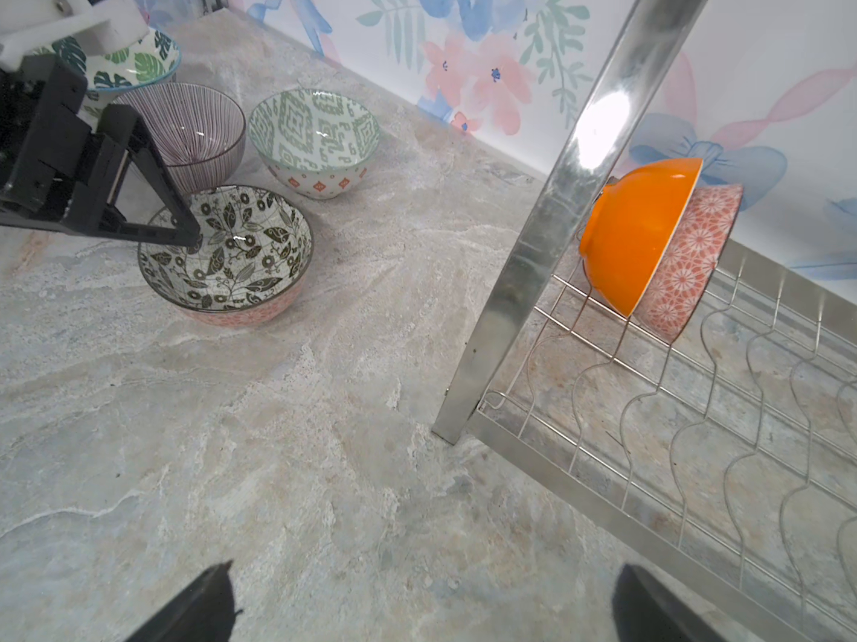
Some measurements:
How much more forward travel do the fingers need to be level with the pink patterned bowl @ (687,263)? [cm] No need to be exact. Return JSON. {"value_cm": 21}
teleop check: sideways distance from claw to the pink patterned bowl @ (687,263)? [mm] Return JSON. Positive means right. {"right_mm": 181}
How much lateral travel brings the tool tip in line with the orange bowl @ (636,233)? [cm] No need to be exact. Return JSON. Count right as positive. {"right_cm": 15}
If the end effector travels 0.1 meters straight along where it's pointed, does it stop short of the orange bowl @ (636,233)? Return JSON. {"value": true}
